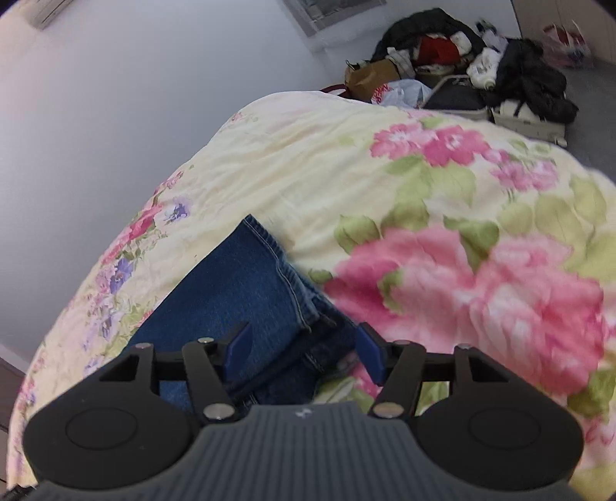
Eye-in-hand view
> whether point (x=501, y=123) is farther from the viewer than point (x=512, y=155)
Yep.
> Where in the image can you see a quilt?
(x=385, y=185)
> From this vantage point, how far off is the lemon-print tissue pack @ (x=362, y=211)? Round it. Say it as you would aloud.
Lemon-print tissue pack not visible.
